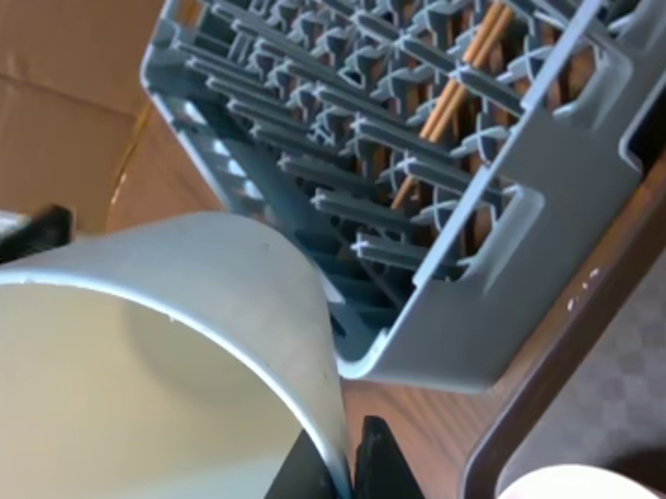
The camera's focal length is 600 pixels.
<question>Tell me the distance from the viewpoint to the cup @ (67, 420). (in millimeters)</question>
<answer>Depth: 128 mm.</answer>
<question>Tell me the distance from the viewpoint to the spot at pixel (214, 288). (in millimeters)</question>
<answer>Depth: 86 mm.</answer>
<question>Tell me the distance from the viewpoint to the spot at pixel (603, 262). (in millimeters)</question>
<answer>Depth: 318 mm.</answer>
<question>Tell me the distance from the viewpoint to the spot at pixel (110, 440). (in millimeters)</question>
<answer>Depth: 133 mm.</answer>
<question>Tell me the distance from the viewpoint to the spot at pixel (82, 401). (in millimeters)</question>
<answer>Depth: 131 mm.</answer>
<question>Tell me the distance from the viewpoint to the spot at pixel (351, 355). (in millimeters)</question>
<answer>Depth: 327 mm.</answer>
